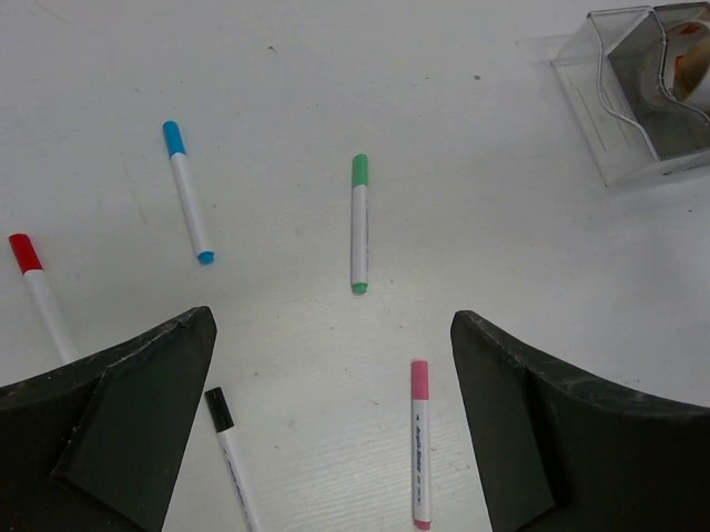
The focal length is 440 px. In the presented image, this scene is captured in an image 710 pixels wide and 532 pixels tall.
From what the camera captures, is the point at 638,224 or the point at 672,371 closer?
the point at 672,371

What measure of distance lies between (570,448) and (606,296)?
396 mm

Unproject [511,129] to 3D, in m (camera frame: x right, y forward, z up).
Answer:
(0.166, 0.434, 0.142)

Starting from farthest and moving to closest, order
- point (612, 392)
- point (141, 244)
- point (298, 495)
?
point (141, 244)
point (298, 495)
point (612, 392)

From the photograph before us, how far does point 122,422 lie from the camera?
9.1 cm

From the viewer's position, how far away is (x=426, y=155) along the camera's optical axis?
406mm

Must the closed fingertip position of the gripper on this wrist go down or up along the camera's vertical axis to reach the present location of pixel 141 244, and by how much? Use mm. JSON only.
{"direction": "up", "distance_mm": 37}

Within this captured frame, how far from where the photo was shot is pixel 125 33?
37.4 centimetres

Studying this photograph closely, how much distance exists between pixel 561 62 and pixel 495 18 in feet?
0.286

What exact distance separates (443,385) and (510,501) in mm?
264

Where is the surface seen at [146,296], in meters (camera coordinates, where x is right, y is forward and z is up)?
(-0.149, 0.324, -0.020)

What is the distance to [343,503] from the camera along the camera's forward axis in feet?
1.036

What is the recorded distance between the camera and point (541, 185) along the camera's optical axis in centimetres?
42.4

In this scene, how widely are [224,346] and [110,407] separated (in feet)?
0.805

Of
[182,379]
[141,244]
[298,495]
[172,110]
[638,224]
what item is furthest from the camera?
[638,224]

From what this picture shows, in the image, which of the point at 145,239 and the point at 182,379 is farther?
the point at 145,239

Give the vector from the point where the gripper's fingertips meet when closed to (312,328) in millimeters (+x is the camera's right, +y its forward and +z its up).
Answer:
(-22, 194, -29)

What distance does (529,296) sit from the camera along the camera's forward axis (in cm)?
39.1

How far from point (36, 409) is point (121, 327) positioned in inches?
10.81

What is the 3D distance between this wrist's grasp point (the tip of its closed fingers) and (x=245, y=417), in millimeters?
202

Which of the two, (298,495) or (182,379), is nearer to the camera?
(182,379)

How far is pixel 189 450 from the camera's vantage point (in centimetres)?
30.4

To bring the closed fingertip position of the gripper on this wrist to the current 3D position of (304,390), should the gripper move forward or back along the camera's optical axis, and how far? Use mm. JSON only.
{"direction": "forward", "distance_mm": 181}

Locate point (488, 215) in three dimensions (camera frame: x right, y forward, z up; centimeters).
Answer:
(13.2, 40.3, 5.1)

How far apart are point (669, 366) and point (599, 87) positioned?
272mm

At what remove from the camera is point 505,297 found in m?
0.386

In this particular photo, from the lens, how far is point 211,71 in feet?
1.251
